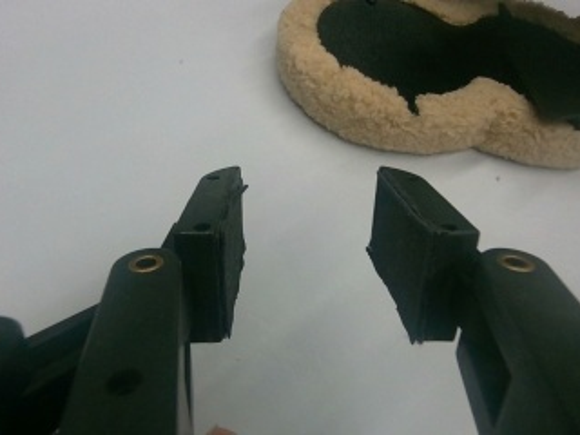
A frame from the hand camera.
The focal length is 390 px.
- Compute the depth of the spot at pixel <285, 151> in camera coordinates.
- 20.2 cm.
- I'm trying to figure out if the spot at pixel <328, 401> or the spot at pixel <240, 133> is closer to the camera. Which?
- The spot at pixel <328, 401>.
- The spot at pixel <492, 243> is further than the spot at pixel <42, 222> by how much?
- 3.4 cm.
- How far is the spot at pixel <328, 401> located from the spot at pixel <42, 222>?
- 13.4 cm.
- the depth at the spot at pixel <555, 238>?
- 20.2 cm.
